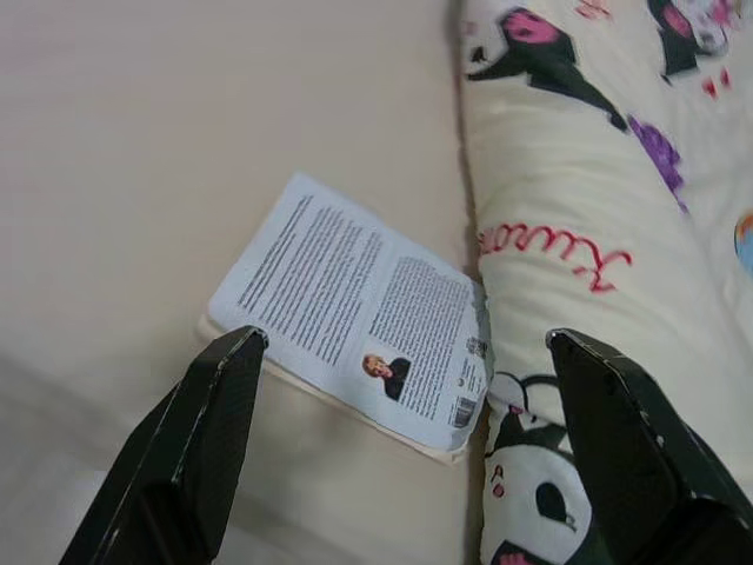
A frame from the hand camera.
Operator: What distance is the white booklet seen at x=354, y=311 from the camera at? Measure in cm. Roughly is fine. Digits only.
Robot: 30
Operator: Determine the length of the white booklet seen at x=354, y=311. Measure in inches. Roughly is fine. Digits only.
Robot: 7
